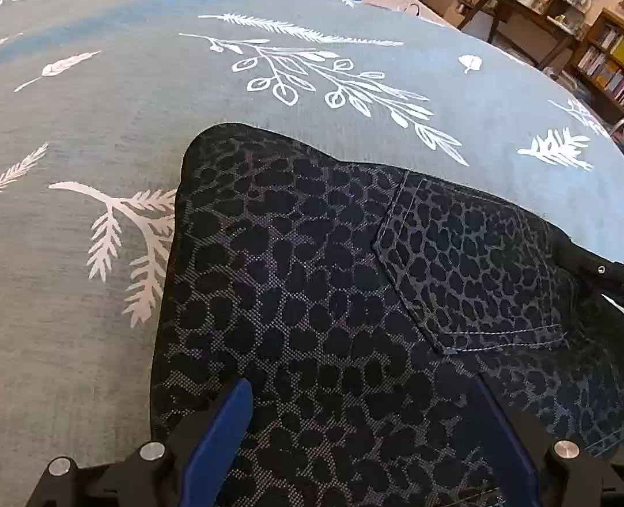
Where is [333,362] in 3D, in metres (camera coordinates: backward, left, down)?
(-0.126, -0.007, 0.040)

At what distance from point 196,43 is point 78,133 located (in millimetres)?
207

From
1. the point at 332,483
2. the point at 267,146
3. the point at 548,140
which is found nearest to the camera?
the point at 332,483

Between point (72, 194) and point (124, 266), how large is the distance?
0.241 feet

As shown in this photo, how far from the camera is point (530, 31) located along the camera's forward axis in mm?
2241

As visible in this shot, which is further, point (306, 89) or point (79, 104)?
point (306, 89)

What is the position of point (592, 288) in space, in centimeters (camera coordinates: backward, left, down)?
(-18.2, -18.7, 2.0)

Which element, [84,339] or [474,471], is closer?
[474,471]

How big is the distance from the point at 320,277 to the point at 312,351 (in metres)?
0.029

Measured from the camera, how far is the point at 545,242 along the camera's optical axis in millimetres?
190

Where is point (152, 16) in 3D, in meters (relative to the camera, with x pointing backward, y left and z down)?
(-0.373, 0.230, -0.329)

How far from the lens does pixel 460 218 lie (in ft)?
0.573

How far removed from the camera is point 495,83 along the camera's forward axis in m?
0.516

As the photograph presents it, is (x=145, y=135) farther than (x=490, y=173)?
No

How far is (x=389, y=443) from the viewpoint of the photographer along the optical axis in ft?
0.368

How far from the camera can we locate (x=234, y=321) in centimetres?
12.2

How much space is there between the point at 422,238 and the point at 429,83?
37.3cm

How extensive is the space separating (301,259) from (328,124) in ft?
0.660

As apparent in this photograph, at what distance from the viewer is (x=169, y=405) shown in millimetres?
104

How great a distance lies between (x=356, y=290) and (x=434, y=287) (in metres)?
0.039

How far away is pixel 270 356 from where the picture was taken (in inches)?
4.77

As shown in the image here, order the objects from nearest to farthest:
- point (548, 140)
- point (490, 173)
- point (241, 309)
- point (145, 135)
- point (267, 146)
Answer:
point (241, 309) → point (267, 146) → point (145, 135) → point (490, 173) → point (548, 140)

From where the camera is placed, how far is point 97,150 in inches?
8.52
